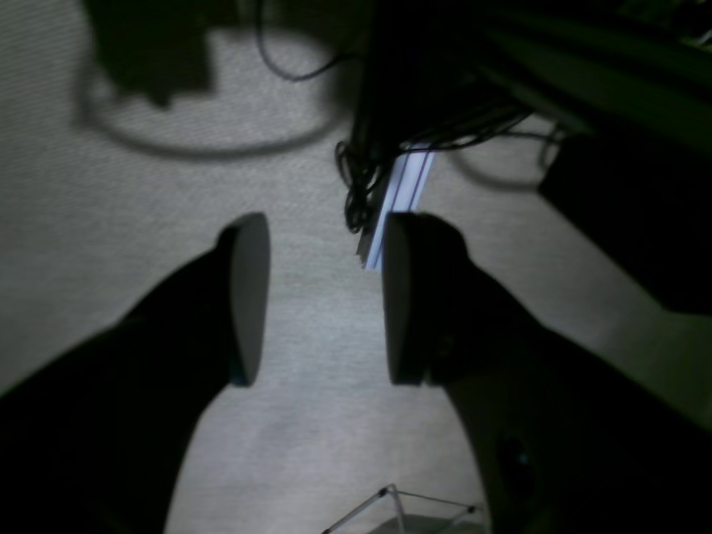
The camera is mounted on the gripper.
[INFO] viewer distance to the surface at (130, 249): 50.0 centimetres
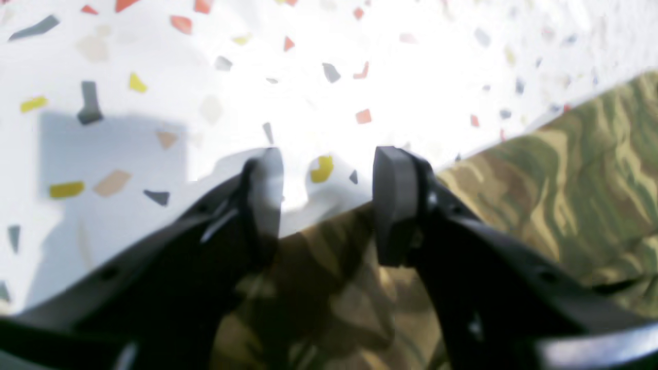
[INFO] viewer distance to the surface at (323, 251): 13.0 centimetres
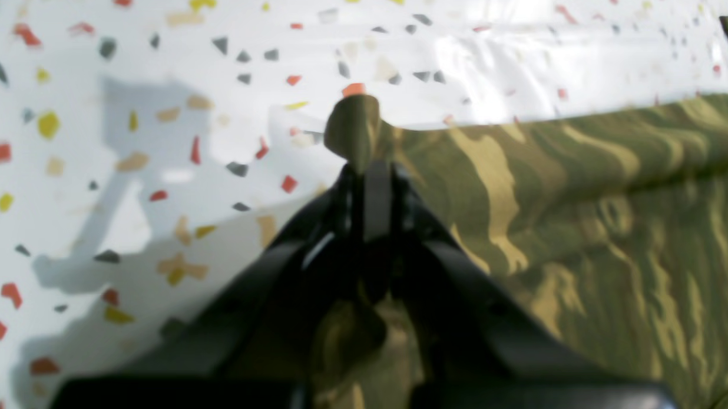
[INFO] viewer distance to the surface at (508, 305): 6.4 centimetres
